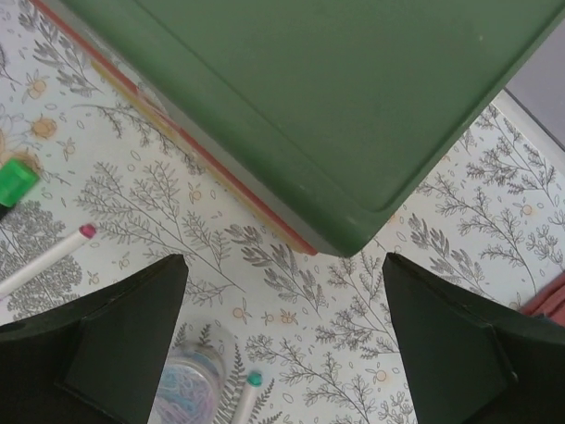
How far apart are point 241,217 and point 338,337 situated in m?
0.13

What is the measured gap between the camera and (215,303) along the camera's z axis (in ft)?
1.02

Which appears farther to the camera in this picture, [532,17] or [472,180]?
[472,180]

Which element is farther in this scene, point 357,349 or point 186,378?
point 357,349

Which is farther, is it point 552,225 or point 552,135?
point 552,135

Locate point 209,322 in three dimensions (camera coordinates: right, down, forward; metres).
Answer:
(-0.062, 0.094, 0.309)

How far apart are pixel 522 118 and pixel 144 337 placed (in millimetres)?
396

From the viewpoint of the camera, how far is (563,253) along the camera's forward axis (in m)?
0.33

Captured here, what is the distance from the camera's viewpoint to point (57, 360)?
0.07 meters

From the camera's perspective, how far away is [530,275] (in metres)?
0.33

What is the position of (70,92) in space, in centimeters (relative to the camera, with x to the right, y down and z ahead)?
(-18.8, -10.6, 32.3)

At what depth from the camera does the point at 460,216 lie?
1.076 ft

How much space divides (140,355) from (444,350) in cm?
8.4

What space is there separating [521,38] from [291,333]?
263mm

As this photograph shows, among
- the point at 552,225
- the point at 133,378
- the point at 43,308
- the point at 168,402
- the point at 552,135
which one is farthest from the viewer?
the point at 552,135

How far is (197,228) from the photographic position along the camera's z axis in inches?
12.46

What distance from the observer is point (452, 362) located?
0.287ft

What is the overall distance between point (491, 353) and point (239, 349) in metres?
0.27

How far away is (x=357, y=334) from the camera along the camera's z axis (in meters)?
0.31

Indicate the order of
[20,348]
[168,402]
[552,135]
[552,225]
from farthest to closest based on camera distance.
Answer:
1. [552,135]
2. [552,225]
3. [168,402]
4. [20,348]

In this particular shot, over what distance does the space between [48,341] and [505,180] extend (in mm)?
370

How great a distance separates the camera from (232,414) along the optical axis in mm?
303

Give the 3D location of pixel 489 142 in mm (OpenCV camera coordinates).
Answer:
(194, -66, 336)
